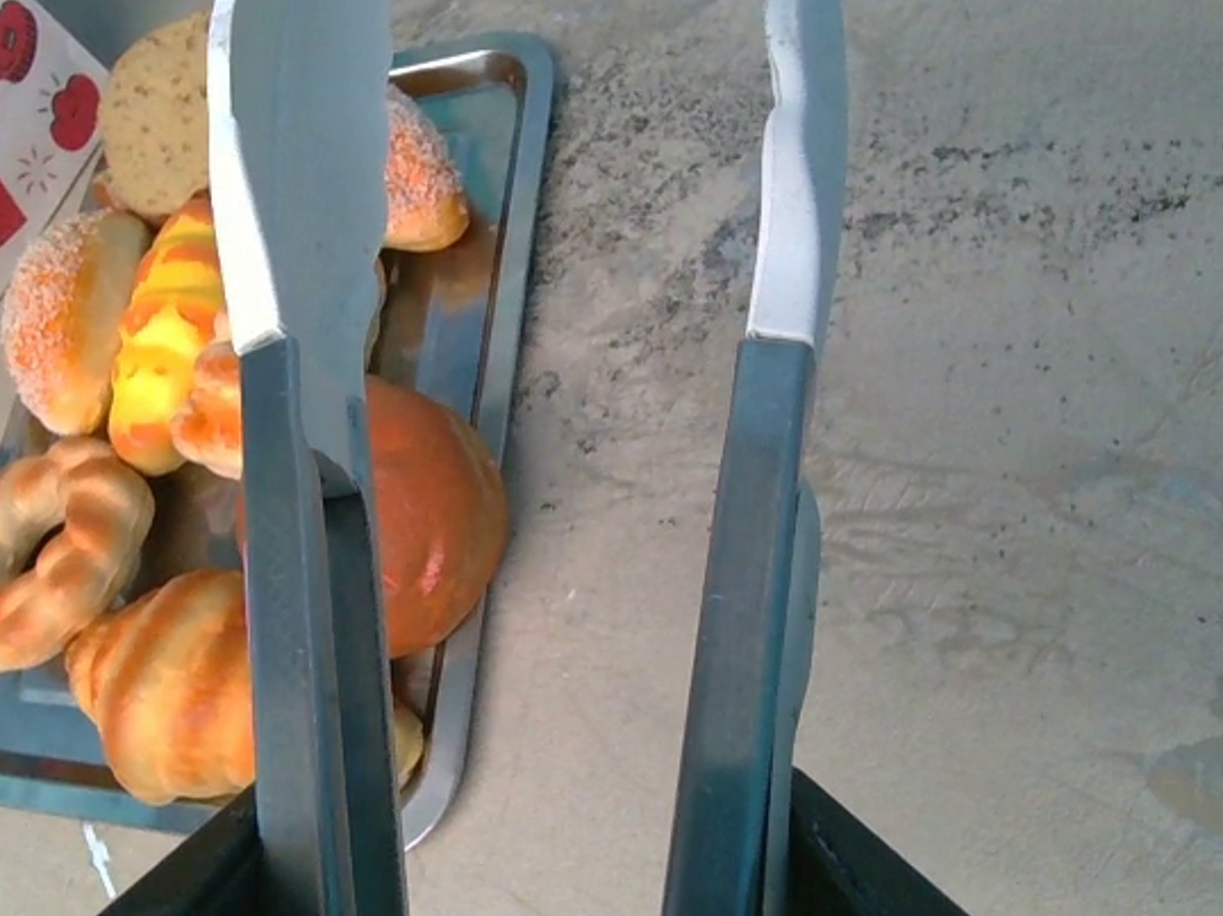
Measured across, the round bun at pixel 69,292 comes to fifty millimetres.
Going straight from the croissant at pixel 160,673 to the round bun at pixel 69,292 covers one hundred eighty-six millimetres.
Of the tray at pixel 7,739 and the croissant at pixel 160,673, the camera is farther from the tray.
